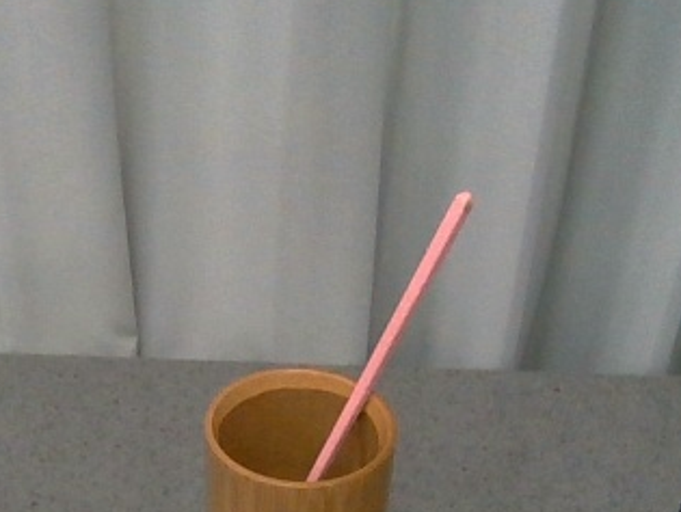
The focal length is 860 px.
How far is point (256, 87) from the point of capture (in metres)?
0.543

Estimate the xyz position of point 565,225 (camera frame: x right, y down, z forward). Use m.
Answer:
(0.161, -0.021, 0.654)

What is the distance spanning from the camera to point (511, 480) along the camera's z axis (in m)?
0.532

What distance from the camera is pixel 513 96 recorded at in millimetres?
567

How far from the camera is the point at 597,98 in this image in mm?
612

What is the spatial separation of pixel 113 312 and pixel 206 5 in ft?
0.732

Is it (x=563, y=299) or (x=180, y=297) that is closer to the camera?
(x=180, y=297)

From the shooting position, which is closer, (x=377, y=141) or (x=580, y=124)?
(x=377, y=141)

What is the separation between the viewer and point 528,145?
57.5 cm

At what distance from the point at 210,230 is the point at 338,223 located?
0.088 meters

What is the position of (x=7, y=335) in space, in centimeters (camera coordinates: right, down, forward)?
(-24.7, 5.9, 61.2)

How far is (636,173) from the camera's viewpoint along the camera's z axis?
62.4 cm

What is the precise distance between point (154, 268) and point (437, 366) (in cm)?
22.6

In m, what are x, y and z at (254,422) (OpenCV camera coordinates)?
(-0.040, 0.077, 0.390)

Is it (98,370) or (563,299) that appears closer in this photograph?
(98,370)

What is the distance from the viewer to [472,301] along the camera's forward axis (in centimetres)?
63.2

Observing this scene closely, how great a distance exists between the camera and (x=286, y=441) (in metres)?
0.406

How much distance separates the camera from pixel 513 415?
0.594 m

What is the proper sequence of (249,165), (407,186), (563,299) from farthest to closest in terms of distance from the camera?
(563,299), (407,186), (249,165)

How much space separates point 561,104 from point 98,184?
303 mm

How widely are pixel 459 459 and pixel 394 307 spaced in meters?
0.144

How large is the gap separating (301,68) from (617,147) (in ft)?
0.769

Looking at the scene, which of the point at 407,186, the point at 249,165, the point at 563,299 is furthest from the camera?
the point at 563,299
